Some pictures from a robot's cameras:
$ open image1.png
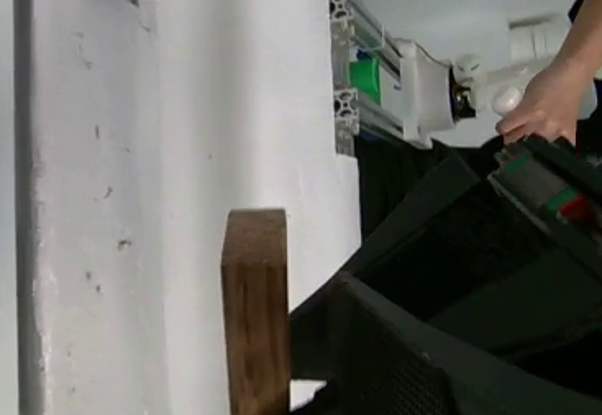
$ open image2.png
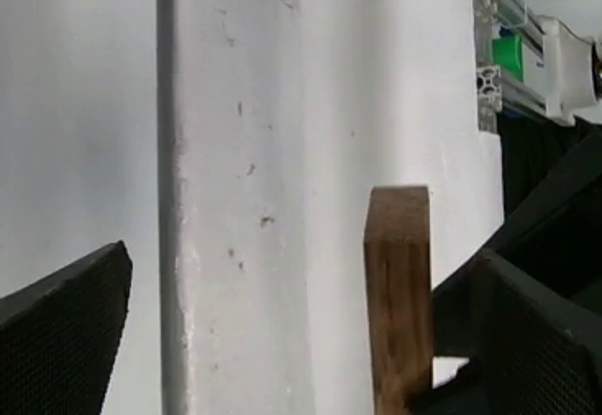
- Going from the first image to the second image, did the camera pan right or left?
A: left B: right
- A
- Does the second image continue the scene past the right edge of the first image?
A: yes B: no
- B
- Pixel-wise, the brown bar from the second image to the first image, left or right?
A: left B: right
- A
